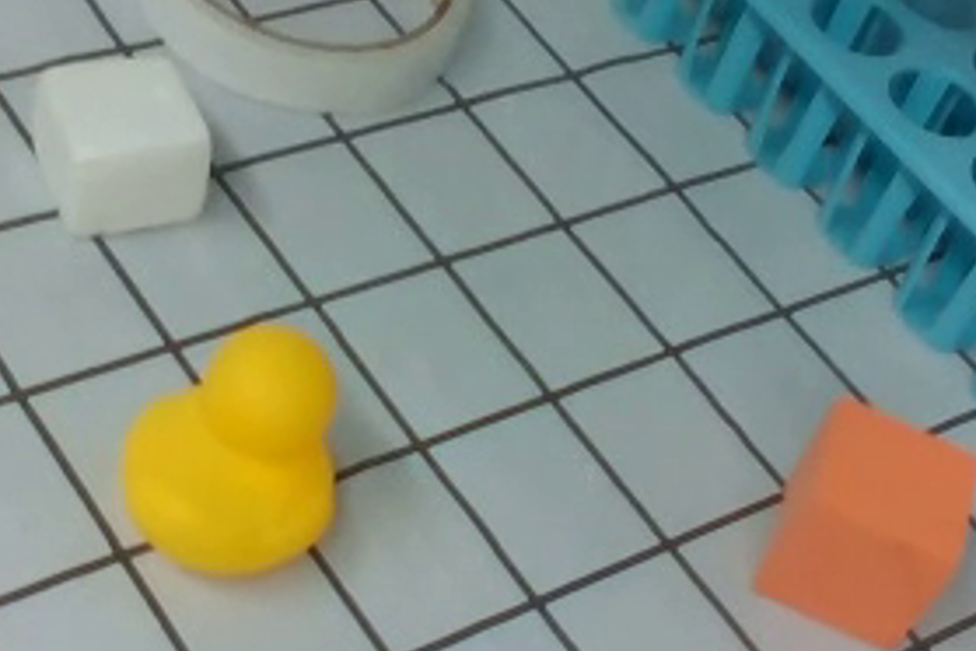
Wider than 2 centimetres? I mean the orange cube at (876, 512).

yes

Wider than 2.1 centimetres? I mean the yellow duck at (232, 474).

yes

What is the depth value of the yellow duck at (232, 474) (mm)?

It's roughly 448 millimetres from the lens.

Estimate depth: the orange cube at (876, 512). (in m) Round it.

It's 0.46 metres away.

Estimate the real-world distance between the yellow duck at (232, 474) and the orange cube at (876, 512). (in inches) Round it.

Looks like 6 inches.

